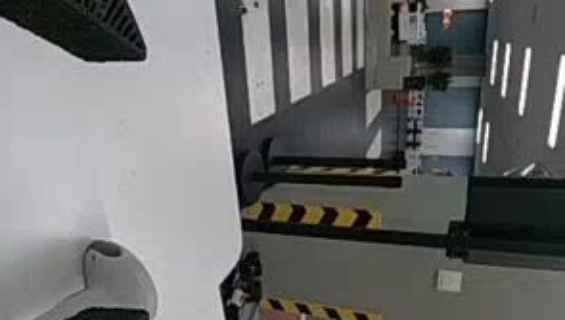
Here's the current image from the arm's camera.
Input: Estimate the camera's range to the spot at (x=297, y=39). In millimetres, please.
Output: 3266 mm.
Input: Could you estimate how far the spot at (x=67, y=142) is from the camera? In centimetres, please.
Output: 35.4 cm.
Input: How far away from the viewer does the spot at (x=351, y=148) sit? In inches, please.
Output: 219.5 in.
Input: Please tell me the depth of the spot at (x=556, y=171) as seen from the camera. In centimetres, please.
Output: 529.7 cm.
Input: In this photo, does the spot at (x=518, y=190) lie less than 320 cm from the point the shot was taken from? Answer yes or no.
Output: Yes.
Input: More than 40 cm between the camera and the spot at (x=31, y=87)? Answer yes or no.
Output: No.
